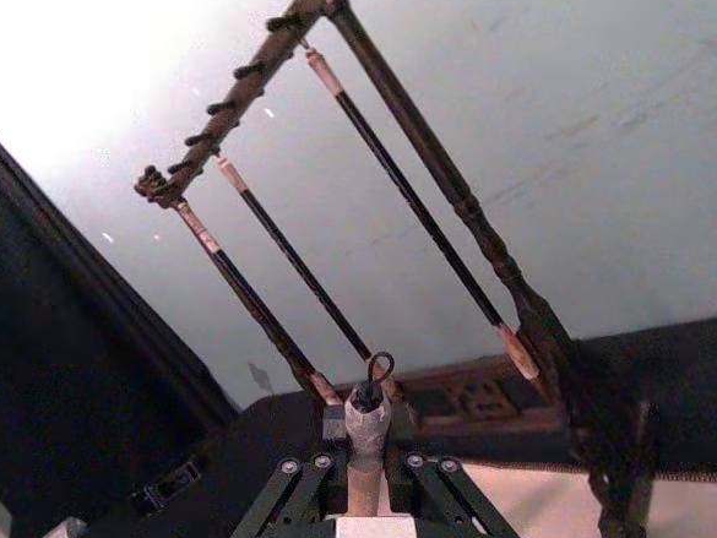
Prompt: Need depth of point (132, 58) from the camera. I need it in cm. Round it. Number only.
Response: 61

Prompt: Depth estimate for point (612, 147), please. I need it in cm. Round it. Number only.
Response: 36

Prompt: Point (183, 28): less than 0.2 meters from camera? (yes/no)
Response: No.

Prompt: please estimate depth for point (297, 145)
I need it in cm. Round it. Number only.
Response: 53

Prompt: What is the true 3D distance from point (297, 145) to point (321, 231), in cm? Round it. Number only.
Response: 11

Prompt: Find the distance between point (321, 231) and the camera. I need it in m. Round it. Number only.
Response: 0.59

